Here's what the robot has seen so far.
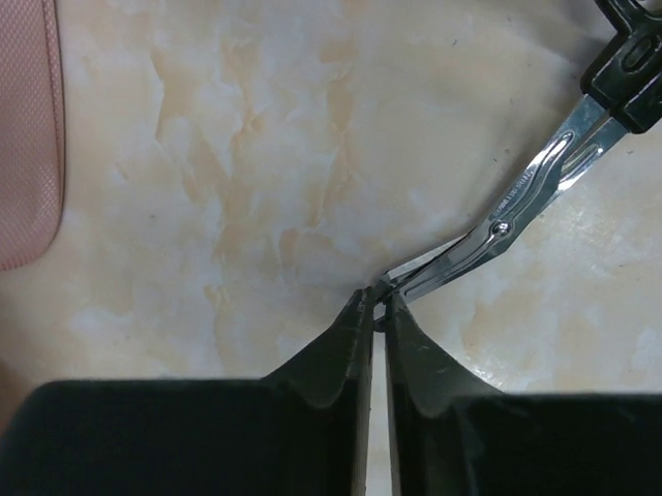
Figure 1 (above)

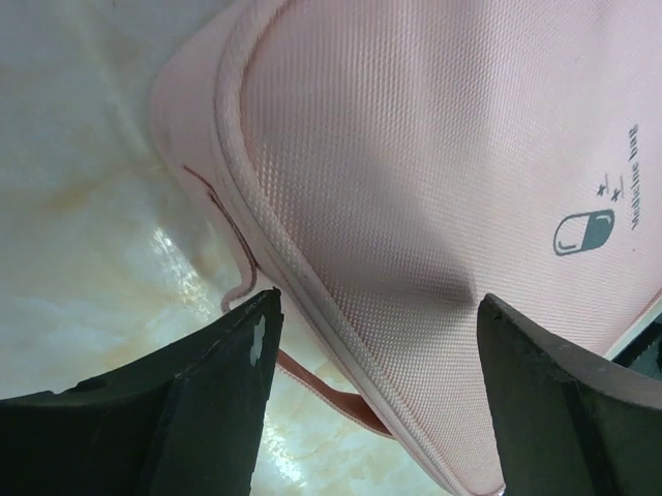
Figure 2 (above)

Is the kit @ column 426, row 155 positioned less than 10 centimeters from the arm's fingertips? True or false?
true
